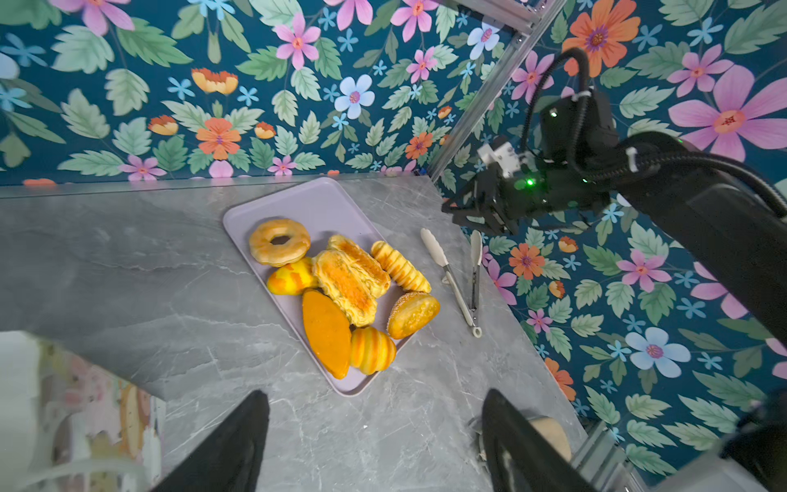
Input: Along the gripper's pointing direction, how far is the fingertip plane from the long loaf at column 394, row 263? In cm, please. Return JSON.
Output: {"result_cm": 40.2}
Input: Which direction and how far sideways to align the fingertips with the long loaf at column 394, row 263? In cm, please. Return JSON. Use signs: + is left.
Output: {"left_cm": -3.8}
